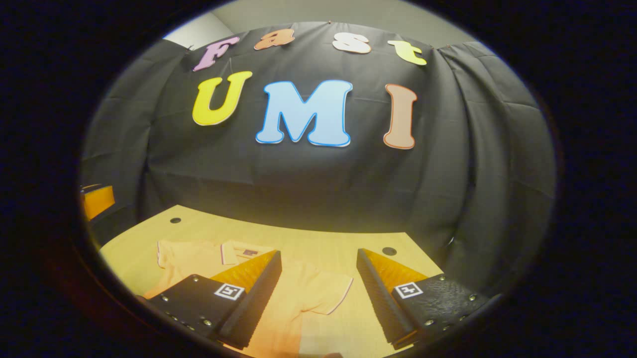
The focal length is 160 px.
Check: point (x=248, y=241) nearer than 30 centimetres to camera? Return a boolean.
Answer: false
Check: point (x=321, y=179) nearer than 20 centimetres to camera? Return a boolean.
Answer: false
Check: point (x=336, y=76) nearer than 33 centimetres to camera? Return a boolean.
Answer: false
